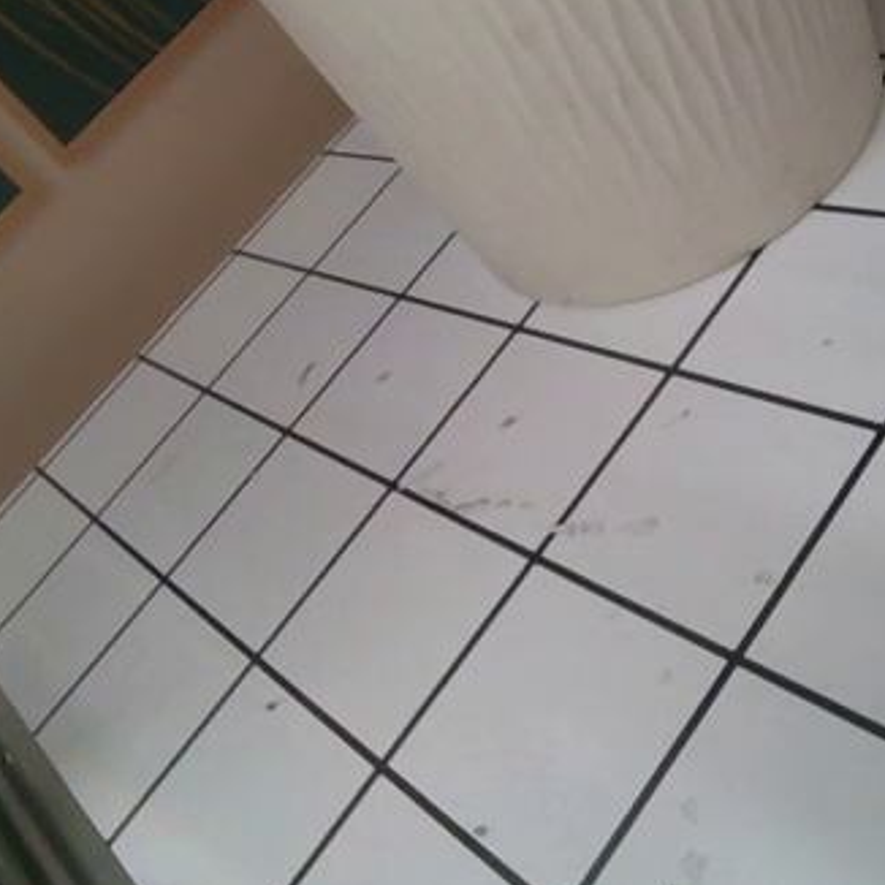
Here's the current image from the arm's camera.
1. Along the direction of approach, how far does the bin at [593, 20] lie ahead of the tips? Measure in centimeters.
33.9 cm
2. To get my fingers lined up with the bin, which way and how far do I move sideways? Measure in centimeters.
4.5 cm right
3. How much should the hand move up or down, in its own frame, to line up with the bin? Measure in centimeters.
2.7 cm up
